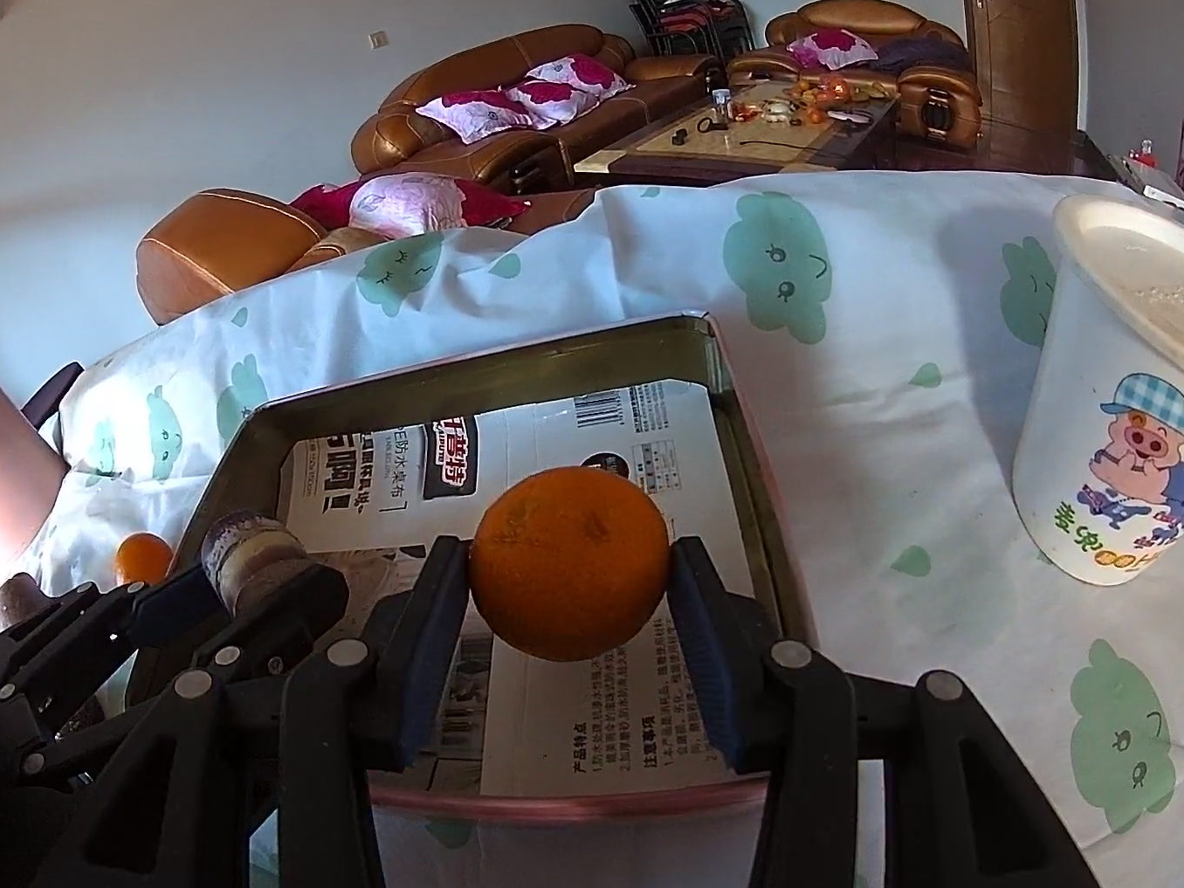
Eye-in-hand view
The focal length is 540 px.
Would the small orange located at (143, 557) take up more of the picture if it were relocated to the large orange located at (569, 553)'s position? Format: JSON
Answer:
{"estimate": "yes"}
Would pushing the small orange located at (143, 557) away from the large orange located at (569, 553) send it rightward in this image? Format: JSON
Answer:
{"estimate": "no"}
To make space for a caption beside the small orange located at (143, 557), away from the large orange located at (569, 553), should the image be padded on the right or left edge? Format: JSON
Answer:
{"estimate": "left"}
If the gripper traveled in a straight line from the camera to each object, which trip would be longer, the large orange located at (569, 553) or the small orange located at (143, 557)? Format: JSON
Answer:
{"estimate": "the small orange"}
